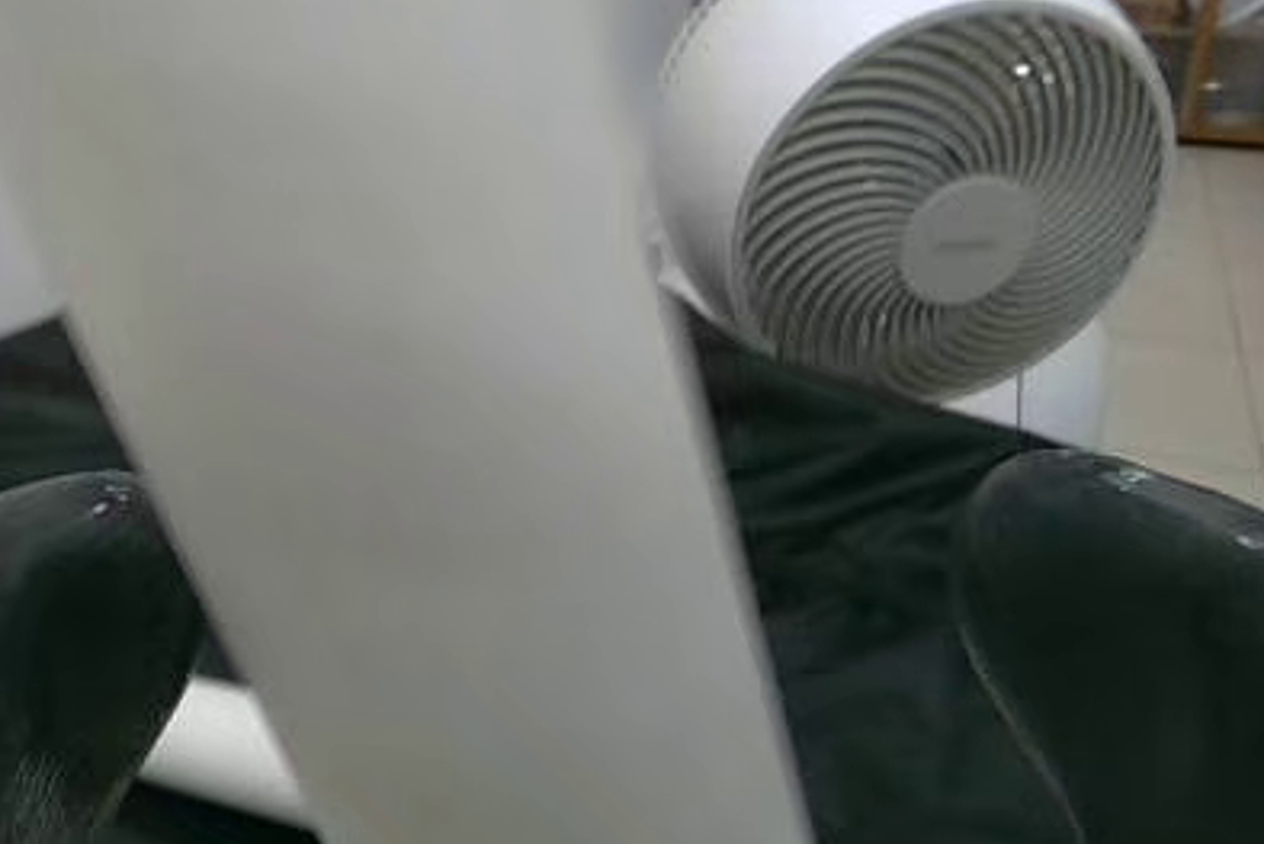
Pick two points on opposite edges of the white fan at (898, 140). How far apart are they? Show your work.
True size ≈ 27.2 cm
Edge pixels: (663, 77), (1156, 209)
Size in pixels = √((1156 - 663)² + (209 - 77)²) = 510 px
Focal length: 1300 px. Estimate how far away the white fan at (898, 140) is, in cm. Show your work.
Distance = focal length · true size / size in pixels = 1300 · 27.2 / 510 = 69.3 cm
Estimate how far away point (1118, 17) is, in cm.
62.5
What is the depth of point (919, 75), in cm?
64.5
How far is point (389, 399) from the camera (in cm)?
7.2
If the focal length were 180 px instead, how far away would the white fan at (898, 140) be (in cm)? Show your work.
Distance = focal length · true size / size in pixels = 180 · 27.2 / 510 = 9.6 cm
